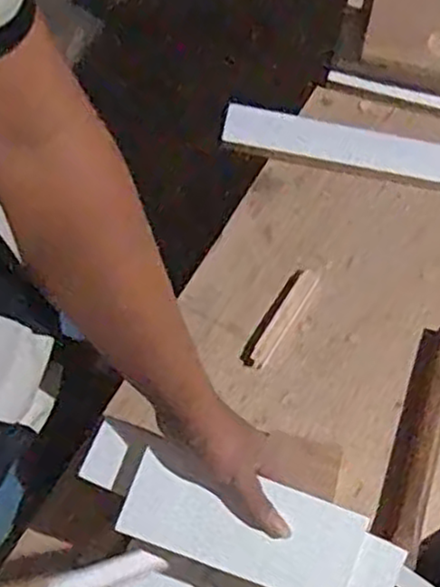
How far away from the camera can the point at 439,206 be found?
2.645 feet

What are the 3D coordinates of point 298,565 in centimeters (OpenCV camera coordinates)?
(6.6, 22.9, 57.4)

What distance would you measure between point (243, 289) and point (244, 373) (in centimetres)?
10.1

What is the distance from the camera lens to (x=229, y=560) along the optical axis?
0.577 m

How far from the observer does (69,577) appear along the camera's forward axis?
23.03 inches

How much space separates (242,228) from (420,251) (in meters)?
0.202

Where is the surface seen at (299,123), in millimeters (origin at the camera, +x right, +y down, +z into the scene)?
(92, -185, 830)

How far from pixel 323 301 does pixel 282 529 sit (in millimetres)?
295

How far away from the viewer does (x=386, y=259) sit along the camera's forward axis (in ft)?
2.643

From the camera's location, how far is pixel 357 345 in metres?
0.773

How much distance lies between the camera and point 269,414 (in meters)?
0.735

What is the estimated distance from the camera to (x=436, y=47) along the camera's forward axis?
83.3cm

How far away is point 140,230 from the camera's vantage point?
0.495m

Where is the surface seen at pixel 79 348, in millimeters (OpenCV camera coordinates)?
(-123, 52, 650)

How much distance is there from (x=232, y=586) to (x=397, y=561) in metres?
0.158

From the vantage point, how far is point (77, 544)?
705 millimetres

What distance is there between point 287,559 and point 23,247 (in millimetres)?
324
